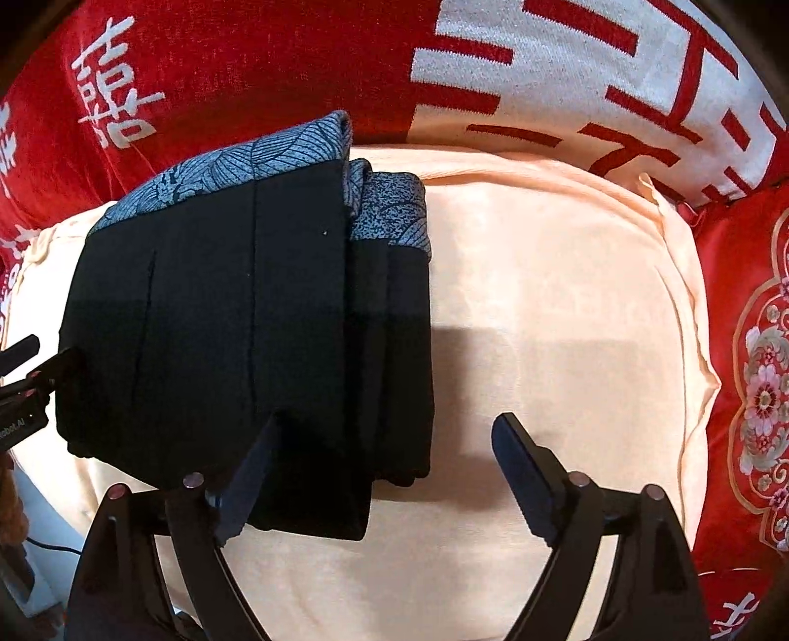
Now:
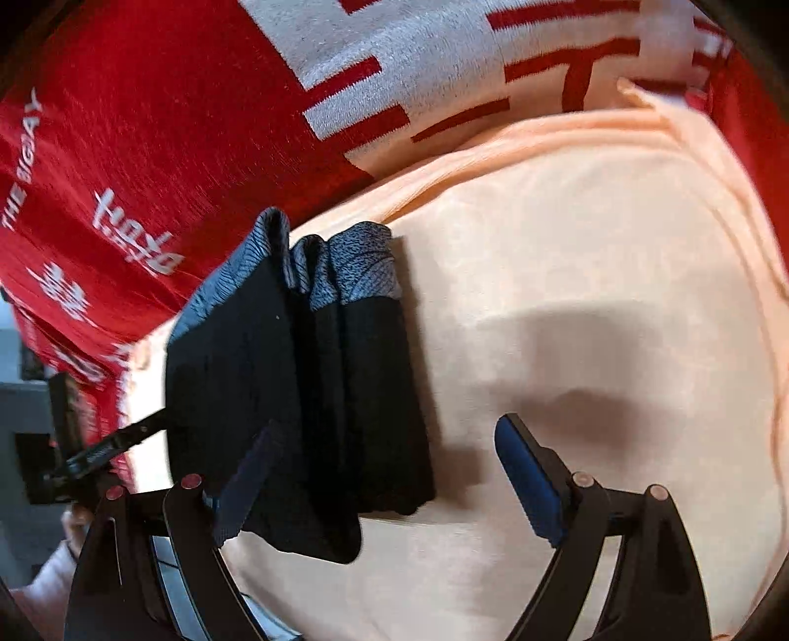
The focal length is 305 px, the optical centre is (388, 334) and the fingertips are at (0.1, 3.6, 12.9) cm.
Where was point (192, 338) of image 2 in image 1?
[136, 228]
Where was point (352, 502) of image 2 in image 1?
[371, 472]
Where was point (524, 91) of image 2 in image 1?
[576, 143]
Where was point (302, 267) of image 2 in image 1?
[357, 188]
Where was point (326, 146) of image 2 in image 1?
[411, 88]
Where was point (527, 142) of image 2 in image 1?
[559, 180]
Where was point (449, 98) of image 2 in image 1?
[536, 117]
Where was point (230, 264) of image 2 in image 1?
[253, 148]
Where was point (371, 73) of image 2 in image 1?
[500, 60]
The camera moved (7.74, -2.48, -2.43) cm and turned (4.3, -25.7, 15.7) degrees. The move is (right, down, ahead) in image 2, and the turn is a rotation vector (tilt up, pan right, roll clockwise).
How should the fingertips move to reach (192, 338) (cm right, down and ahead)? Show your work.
Same point in image 1: (136, 228)
Lens distortion: too large to triangulate
Estimated depth ~ 23.1 cm
Right of the camera ~ -17.4 cm
Down from the camera ~ 0.3 cm
Offset = (right, down, depth) - fingertips = (-17.4, 0.3, 23.1) - (0.1, 3.6, 12.9) = (-17.5, -3.3, 10.2) cm
Would closing now pinch that exact spot? no
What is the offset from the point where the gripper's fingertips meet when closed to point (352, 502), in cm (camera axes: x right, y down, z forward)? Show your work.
Same point in image 1: (371, 472)
Lens distortion: large, but it mostly cancels out here
Corrected for the turn = (371, 472) rotated by (-4.3, 25.7, -15.7) degrees = (565, 497)
Shift in x = 565 - 352 = 213 px
Pixels from centre = 565 - 388 = 177 px
Depth = (focal length * move right - pixels from centre * move ahead) / shift = (305 * 7.74 - 177 * (-2.43)) / 213 = (2360.7 - (-430.11)) / 213 = 2790.81 / 213 = 13.1 cm
Right of the camera ~ -1.7 cm
Down from the camera ~ 8.1 cm
Offset = (right, down, depth) - fingertips = (-1.7, 8.1, 13.1) - (0.1, 3.6, 12.9) = (-1.8, 4.5, 0.2) cm
Would closing now pinch that exact spot? no
